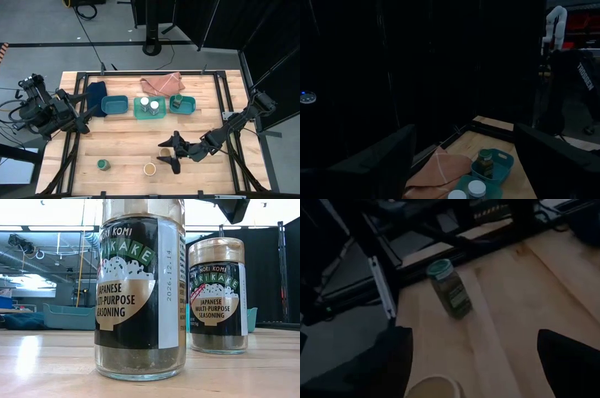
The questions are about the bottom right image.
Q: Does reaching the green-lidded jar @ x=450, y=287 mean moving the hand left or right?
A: Left.
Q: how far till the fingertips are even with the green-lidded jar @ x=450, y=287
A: 27.7 centimetres.
